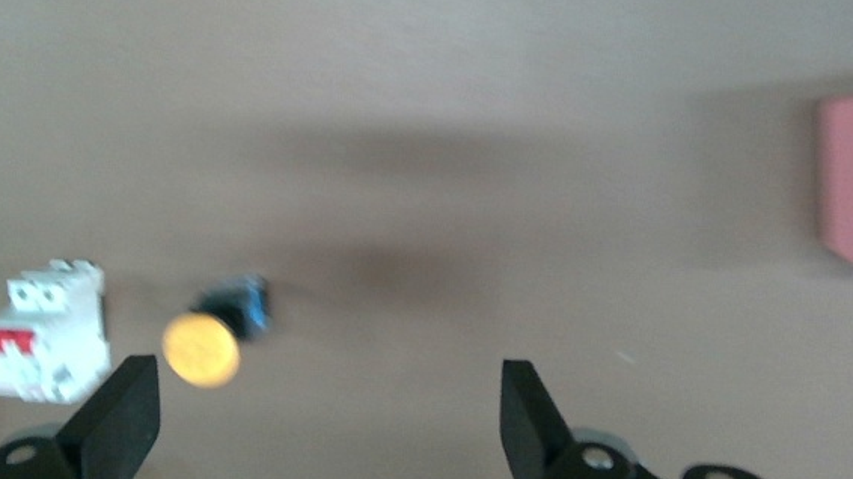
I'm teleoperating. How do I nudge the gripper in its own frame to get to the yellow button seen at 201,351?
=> Left: 8.0 centimetres; down: 5.7 centimetres; forward: 13.9 centimetres
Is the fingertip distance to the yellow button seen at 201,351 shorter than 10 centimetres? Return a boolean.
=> False
